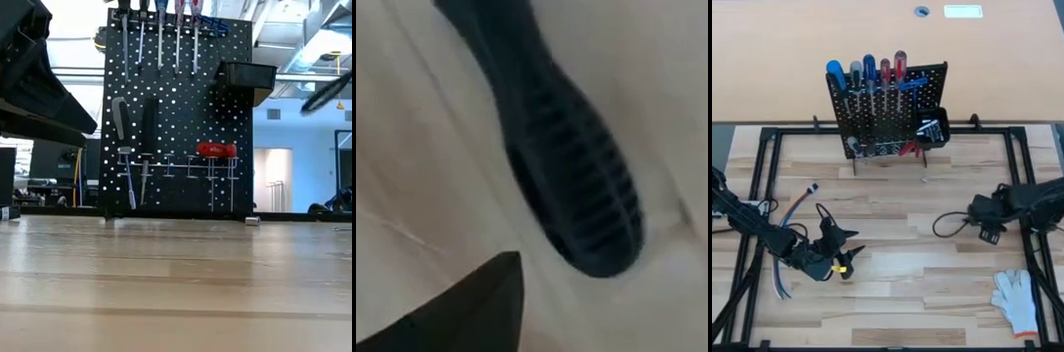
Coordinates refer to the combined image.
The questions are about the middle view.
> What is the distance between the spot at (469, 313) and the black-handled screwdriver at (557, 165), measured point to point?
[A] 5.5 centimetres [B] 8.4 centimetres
A
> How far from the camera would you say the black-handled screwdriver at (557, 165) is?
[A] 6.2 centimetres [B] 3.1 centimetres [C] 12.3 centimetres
C
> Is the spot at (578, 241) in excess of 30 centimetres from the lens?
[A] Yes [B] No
B
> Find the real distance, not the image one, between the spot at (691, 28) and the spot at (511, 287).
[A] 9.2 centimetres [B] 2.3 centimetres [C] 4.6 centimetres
A
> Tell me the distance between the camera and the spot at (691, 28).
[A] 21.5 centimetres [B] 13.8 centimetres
B
